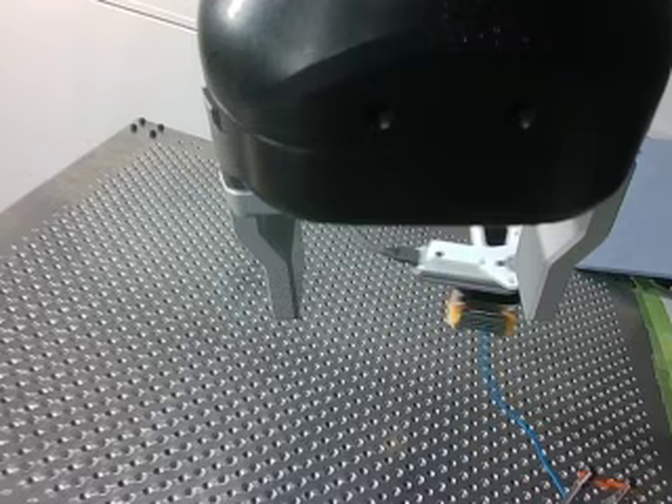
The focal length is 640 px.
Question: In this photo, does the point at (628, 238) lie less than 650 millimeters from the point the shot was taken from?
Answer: no

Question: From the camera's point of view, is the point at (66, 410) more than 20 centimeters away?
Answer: yes

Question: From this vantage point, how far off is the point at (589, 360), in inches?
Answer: It's about 30.4 inches away.

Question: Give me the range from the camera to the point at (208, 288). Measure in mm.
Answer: Somewhere near 716 millimeters.

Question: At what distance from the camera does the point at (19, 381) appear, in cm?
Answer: 55.2 centimeters or so.

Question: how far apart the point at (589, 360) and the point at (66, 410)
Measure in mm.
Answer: Looks like 585 millimeters.

